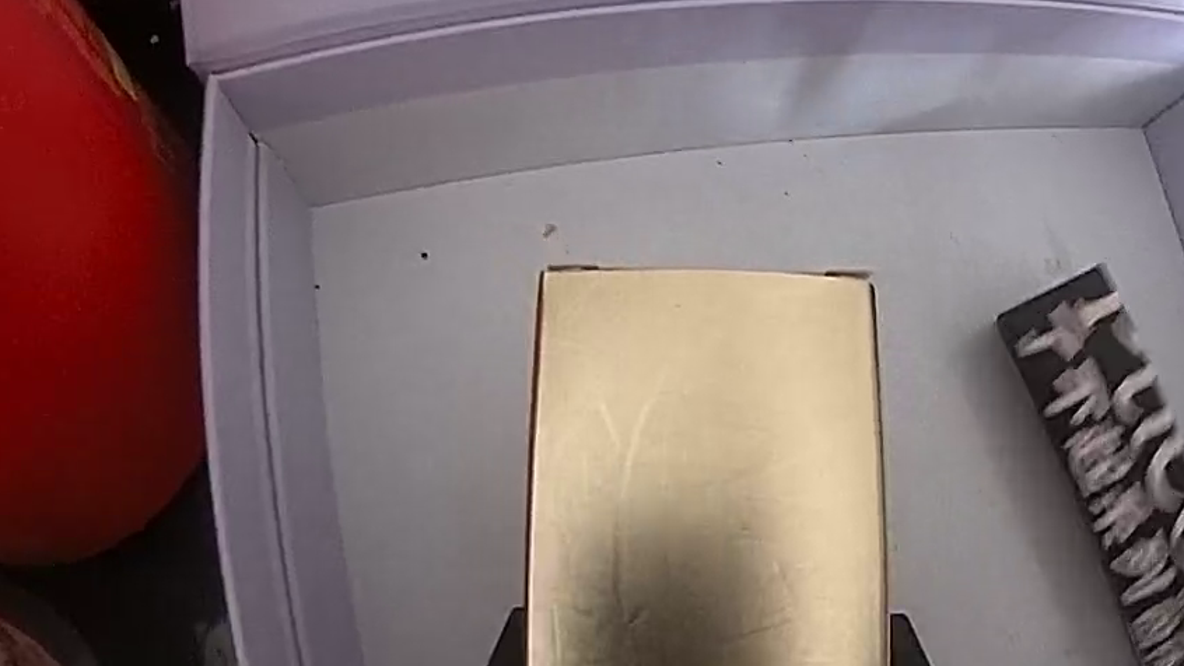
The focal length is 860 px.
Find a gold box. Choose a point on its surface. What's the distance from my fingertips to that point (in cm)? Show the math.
Where the fingertips would meet: pixel (698, 633), depth ≈ 13.1 cm
Gold box: pixel (707, 621), depth ≈ 9.7 cm
Ahead = object depth - fingertip depth = 9.7 - 13.1 = -3.4 cm
Right of the fingertips ≈ 0.1 cm
Down from the fingertips ≈ -1.0 cm
Straight-line distance = √(ahead² + right² + down²) = √((-3.4)² + 0.1² + (-1.0)²) = 3.5 cm
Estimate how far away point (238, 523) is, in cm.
10.7
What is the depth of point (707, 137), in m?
0.176
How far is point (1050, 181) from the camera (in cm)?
19.7
